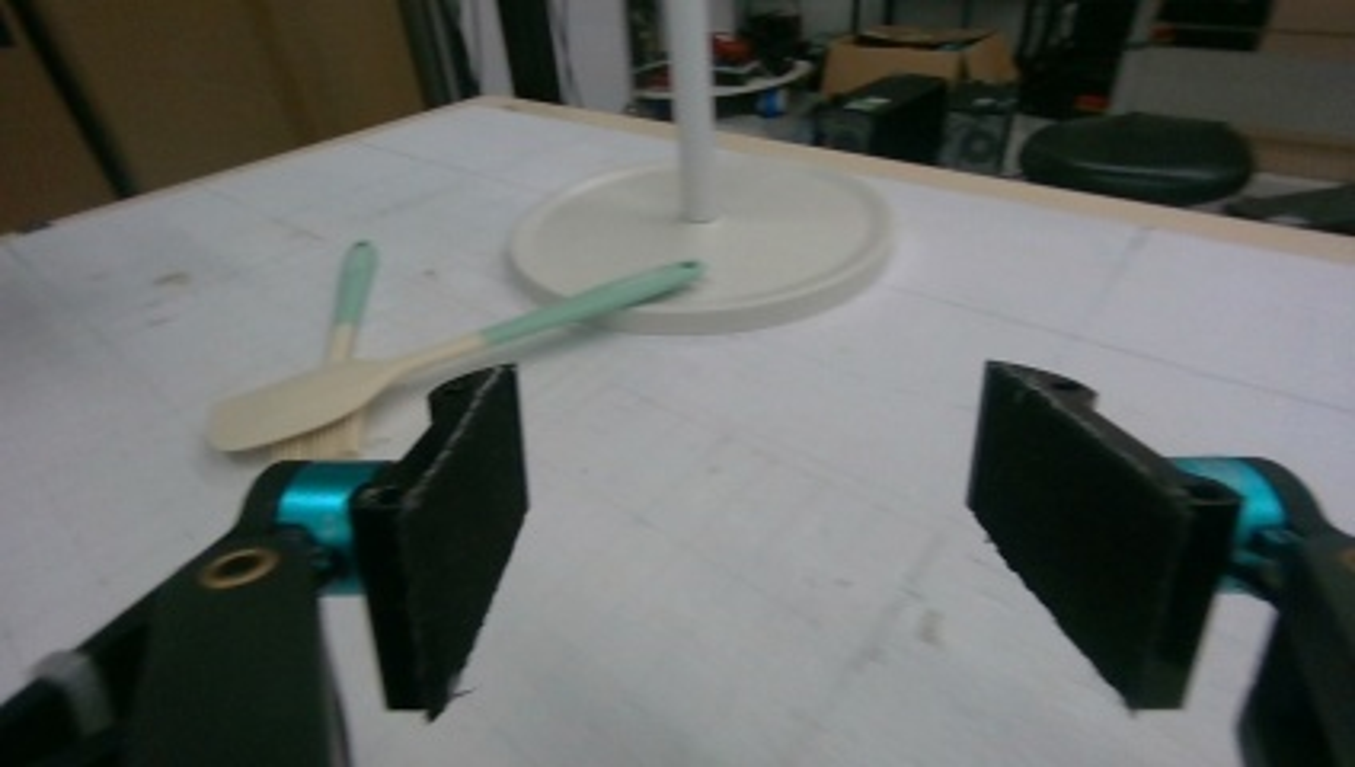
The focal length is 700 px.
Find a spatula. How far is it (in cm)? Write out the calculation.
Position in the image: (308, 401)
Opposite edges: (209, 434), (701, 270)
Apparent size = √((701 - 209)² + (434 - 270)²) = 519 px
Real size ≈ 20.6 cm
Distance = focal length × real size / apparent size = 700 × 20.6 / 519 = 27.8 cm
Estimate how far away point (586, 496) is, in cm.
22.8
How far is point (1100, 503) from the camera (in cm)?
7.6
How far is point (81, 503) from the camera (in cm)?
24.3
